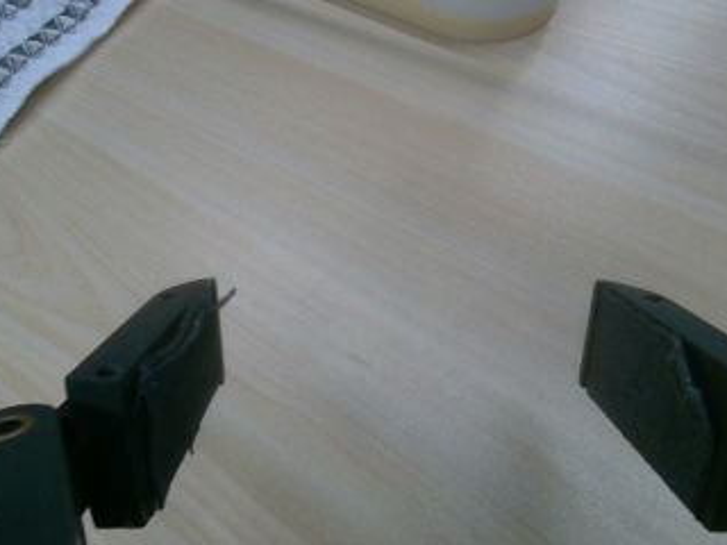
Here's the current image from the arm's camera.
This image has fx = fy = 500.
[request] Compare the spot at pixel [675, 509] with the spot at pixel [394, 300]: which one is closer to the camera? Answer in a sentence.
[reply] That would be the spot at pixel [675, 509].
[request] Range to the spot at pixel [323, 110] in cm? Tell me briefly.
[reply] 18.9 centimetres or so.
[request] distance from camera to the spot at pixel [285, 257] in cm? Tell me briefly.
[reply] 15.6 centimetres.
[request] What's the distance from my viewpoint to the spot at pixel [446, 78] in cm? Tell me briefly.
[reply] Around 19.3 centimetres.
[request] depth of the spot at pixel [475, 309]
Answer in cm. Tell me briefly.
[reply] Close to 14.2 centimetres.
